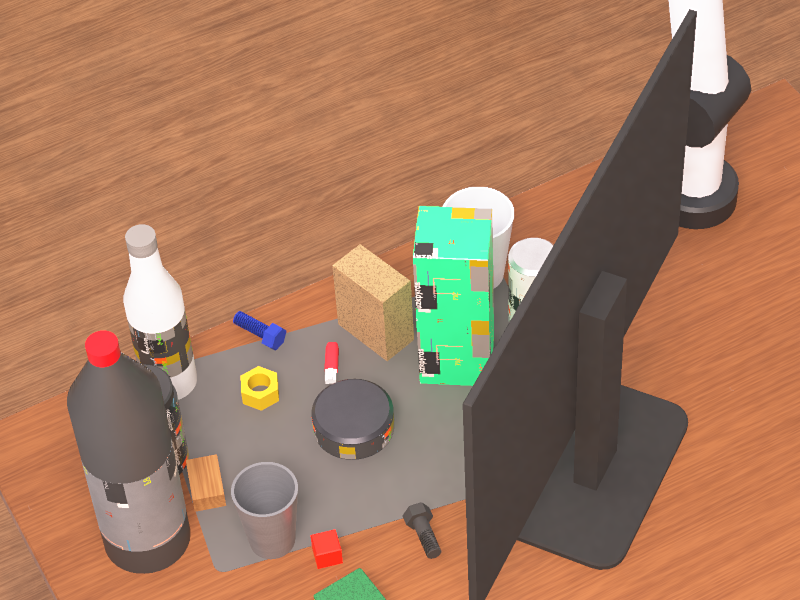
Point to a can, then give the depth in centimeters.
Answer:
[353, 419], 220.4 centimeters

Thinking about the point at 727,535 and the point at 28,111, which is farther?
the point at 28,111

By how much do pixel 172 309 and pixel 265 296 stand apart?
119.1 cm

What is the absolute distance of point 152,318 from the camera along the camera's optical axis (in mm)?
2168

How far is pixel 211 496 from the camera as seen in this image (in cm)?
216.7

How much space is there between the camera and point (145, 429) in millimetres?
1972

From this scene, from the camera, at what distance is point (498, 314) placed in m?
2.332

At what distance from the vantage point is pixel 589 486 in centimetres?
216.4

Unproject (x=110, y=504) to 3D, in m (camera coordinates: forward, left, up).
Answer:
(2.049, 0.277, -0.196)

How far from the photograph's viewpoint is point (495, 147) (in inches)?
139.82

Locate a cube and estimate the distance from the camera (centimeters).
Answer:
(326, 549), 211.4 centimeters

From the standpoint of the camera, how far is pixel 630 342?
2300 millimetres

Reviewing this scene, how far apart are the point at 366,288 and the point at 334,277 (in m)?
0.052

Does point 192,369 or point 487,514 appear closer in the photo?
point 487,514

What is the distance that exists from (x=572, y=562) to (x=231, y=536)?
0.343 metres

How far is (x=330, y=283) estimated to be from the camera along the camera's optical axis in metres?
2.371

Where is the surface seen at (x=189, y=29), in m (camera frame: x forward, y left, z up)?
(3.769, 0.370, 0.476)

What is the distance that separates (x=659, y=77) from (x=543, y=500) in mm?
458
